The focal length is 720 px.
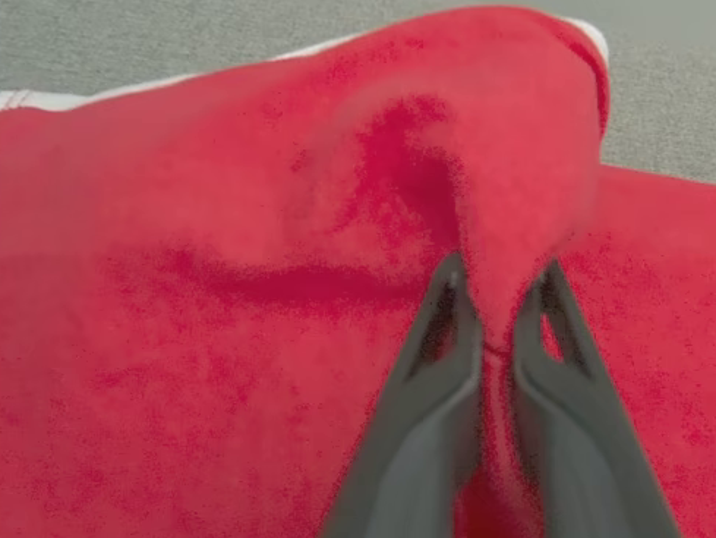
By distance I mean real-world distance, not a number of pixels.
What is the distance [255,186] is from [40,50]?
14.3 cm

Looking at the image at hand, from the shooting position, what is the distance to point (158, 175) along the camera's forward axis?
15.7 cm

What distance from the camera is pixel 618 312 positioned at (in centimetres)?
17.4

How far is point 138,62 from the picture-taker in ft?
0.821

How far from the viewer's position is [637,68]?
0.289m

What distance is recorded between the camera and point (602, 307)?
0.567 feet

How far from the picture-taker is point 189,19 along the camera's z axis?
0.884 feet

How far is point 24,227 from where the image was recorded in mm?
160

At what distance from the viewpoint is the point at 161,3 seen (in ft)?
0.899

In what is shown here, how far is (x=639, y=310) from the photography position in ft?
0.574

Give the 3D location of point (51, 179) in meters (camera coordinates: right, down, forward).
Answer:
(-0.067, -0.020, 0.169)

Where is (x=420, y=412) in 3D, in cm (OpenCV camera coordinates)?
(0.7, 1.5, 7.7)

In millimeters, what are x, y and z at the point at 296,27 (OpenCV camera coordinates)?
(-23, -91, 274)
